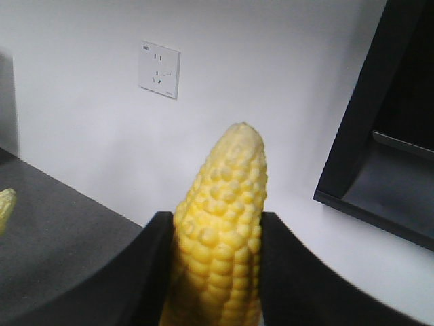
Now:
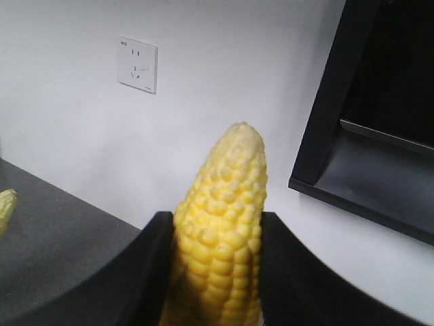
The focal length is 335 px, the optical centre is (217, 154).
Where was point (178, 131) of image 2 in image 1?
[197, 137]
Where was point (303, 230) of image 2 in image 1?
[325, 243]
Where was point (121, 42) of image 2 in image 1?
[144, 47]
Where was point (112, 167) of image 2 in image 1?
[130, 171]
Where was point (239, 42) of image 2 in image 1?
[265, 48]
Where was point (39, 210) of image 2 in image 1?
[56, 213]
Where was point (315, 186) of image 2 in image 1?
[342, 199]
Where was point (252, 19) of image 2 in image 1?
[280, 25]
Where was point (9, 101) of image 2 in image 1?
[29, 103]
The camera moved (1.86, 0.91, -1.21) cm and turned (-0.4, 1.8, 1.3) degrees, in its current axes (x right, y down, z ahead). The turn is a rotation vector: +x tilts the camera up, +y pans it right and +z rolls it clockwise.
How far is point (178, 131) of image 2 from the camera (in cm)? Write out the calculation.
Same point in image 1: (197, 137)
Lens distortion: small
Corrected for the turn = (197, 137) rotated by (0.4, -1.8, -1.3) degrees = (186, 135)
Parallax in x = 186 − 178 = 8 px, too small to triangulate
Depth ≈ 65.8 cm
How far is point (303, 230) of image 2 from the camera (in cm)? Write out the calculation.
Same point in image 1: (325, 243)
Lens distortion: small
Corrected for the turn = (325, 243) rotated by (0.4, -1.8, -1.3) degrees = (315, 237)
Parallax in x = 315 − 303 = 12 px
Pixels from centre = 315 − 217 = 98 px
Depth = (focal length × move right − pixels from centre × move ahead) ÷ parallax = (335 × 1.86 − 98 × (-1.21)) ÷ 12 = (623.1 − (-118.58)) ÷ 12 = 741.68 ÷ 12 = 61.8 cm
